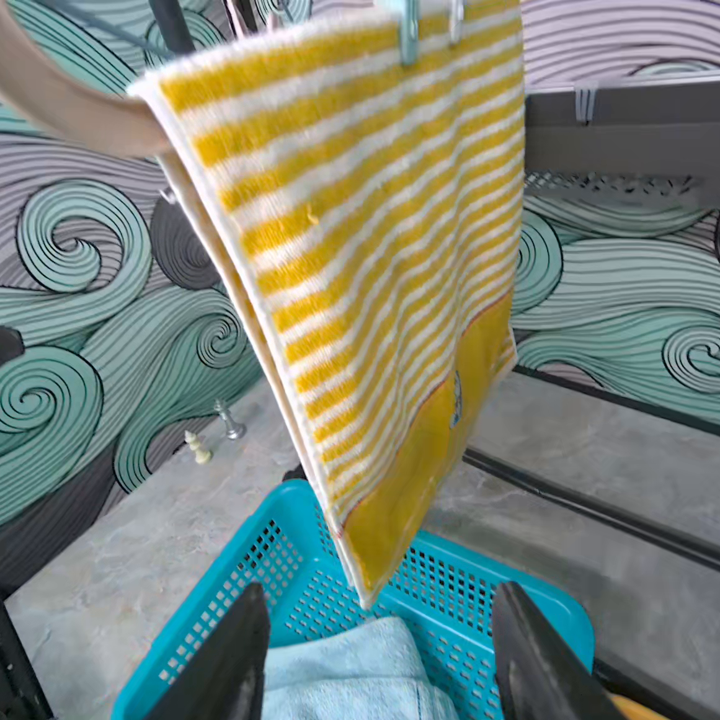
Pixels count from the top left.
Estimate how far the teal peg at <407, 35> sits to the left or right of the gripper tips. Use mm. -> Something like 14 millimeters right.
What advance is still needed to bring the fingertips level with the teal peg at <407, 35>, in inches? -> Something like 7.3 inches.
